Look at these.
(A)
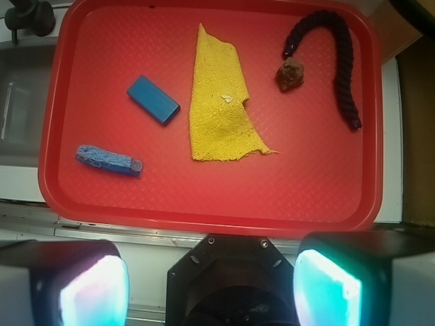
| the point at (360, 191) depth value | 0.291 m |
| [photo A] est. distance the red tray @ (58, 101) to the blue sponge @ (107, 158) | 0.105 m |
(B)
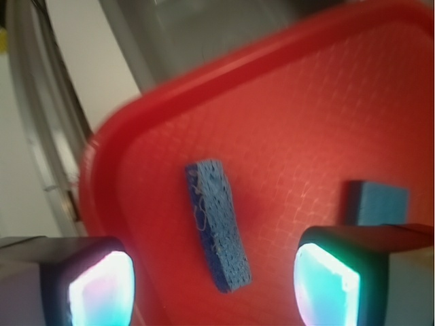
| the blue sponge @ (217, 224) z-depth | 0.127 m |
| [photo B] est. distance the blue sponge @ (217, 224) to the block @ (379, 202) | 0.097 m |
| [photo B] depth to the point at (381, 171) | 0.137 m |
